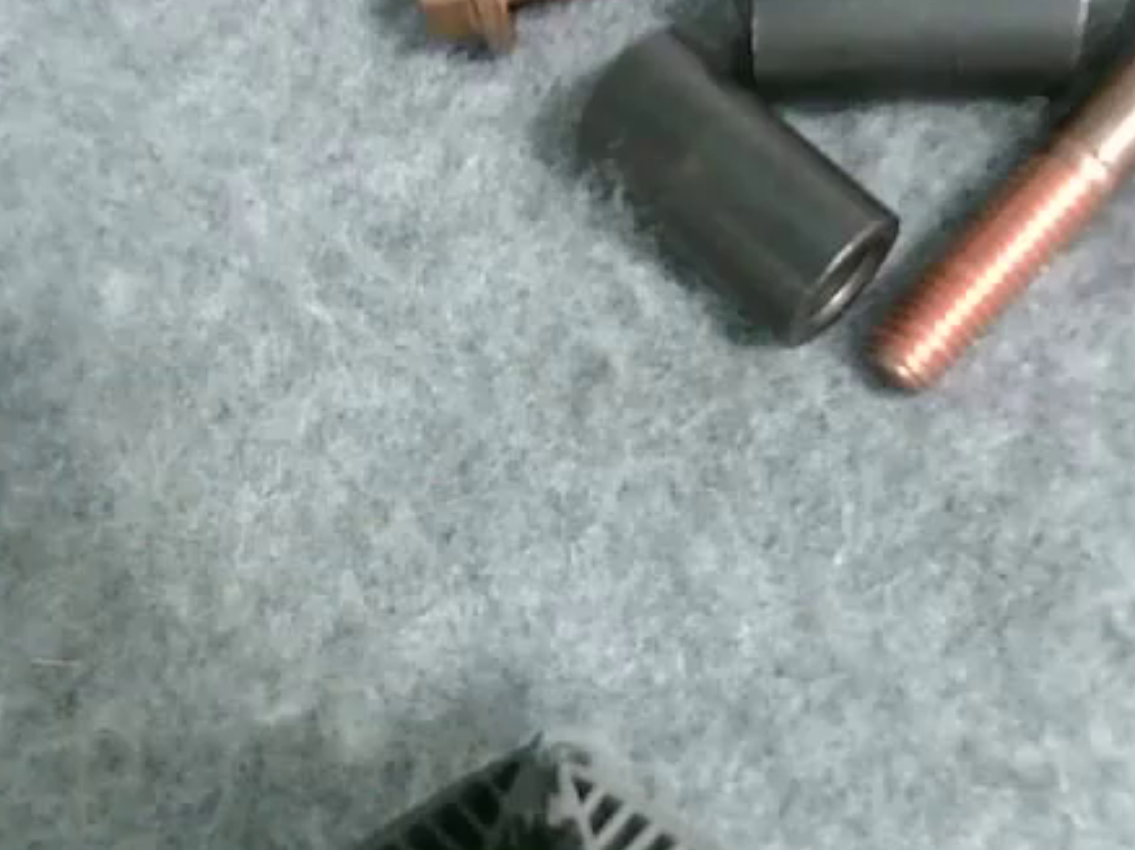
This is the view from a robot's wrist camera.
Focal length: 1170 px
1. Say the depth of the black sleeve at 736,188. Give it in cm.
12.4 cm.
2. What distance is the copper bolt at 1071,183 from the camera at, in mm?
120 mm.
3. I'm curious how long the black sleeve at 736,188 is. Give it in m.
0.037 m.
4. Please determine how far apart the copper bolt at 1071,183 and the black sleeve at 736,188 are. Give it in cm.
3.4 cm.
